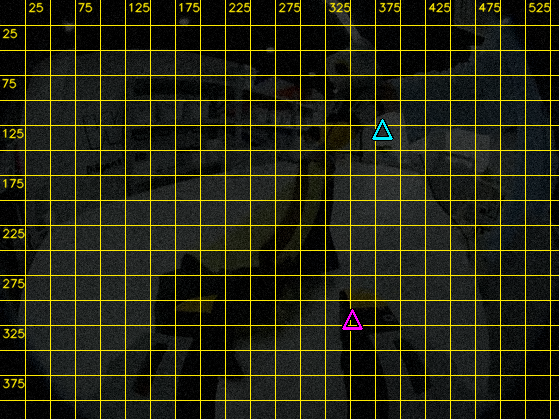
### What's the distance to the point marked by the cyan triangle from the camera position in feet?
15.0ft

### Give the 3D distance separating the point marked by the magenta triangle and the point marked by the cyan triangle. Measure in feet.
19.4ft

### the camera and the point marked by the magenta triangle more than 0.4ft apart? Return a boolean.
false

